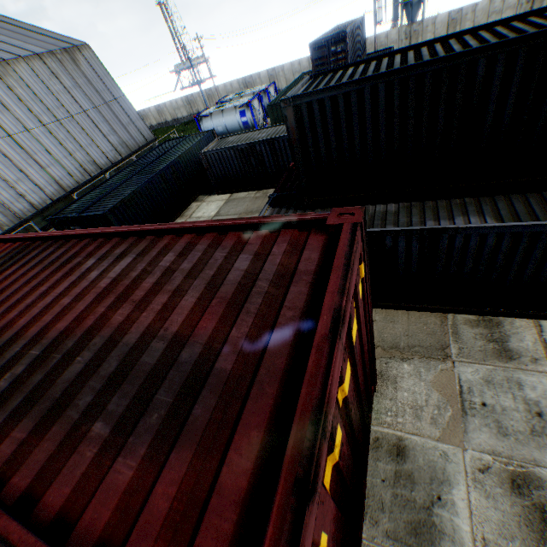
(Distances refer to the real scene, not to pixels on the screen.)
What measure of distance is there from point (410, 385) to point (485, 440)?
1.65 m

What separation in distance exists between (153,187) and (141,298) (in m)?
16.4

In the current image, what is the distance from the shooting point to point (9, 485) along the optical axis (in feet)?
4.86

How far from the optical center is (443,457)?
5641 millimetres

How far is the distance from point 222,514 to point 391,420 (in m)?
6.50

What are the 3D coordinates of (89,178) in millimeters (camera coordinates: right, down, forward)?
(-17309, -8956, 25703)

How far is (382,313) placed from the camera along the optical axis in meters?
8.55

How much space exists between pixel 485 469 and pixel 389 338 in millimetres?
3293

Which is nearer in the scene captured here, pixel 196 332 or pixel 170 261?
pixel 196 332

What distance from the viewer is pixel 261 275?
2.19 meters

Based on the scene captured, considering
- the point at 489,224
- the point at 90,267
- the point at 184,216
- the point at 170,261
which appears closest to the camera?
the point at 170,261

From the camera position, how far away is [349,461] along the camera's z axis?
1.91 meters

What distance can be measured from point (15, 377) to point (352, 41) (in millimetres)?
26906

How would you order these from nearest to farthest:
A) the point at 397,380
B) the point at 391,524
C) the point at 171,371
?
the point at 171,371
the point at 391,524
the point at 397,380

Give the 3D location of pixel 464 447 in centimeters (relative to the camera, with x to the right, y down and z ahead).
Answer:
(396, 360, 566)

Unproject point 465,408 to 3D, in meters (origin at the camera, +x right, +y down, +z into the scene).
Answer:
(4.32, 3.03, 6.16)

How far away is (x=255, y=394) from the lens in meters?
1.47

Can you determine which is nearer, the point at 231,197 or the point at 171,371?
the point at 171,371

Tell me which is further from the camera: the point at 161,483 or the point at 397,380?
the point at 397,380

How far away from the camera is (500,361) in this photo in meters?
6.64

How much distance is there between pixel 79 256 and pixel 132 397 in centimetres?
258

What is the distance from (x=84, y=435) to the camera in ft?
5.26

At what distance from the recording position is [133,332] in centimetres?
212
